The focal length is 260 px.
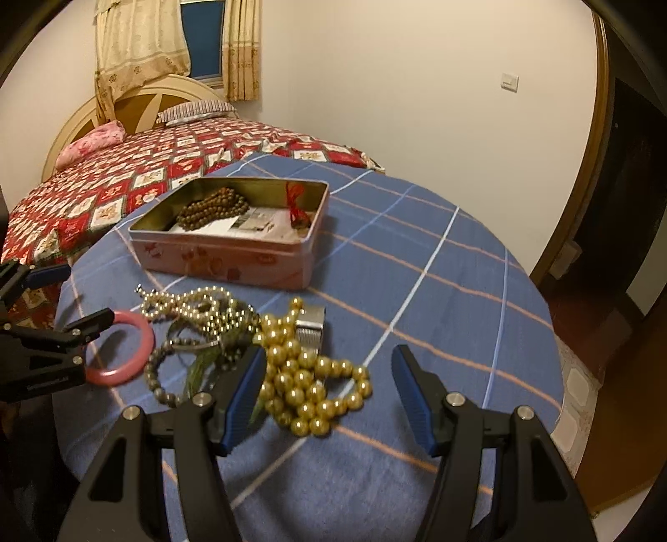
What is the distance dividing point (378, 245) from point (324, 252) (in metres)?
0.065

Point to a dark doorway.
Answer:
(617, 209)

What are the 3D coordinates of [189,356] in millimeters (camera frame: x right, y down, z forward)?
(-100, 53, 163)

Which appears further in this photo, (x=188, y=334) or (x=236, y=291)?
(x=236, y=291)

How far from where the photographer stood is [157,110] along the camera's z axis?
141.3 cm

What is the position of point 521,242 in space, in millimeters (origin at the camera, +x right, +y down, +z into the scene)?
(998, -212, 1010)

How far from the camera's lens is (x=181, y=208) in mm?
302

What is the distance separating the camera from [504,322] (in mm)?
194

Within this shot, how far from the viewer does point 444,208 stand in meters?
0.368

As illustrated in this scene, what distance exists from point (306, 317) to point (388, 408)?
0.260ft

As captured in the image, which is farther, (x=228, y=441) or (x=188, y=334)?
(x=188, y=334)

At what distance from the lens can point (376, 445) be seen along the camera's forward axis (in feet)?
0.408

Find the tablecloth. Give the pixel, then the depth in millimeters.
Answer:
[417, 271], 254 millimeters

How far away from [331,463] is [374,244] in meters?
0.228

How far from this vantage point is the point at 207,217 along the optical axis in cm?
30.1

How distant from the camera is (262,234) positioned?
0.945 ft

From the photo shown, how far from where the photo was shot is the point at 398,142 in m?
1.427

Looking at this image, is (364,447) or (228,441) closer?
(228,441)

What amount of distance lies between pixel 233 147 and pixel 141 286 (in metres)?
0.527
